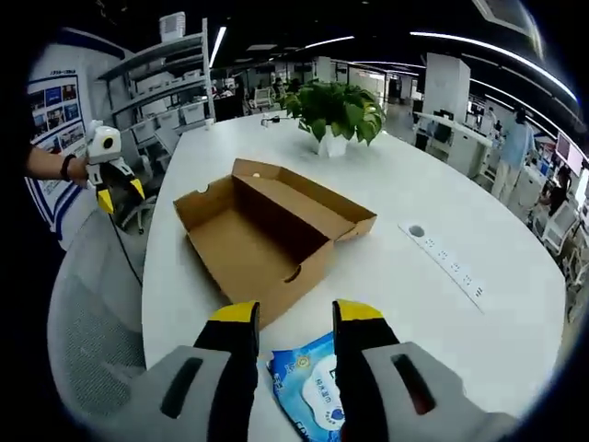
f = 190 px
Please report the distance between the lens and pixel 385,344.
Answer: 6.1 centimeters
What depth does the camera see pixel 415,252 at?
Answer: 33.9 centimeters
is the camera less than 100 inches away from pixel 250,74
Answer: no
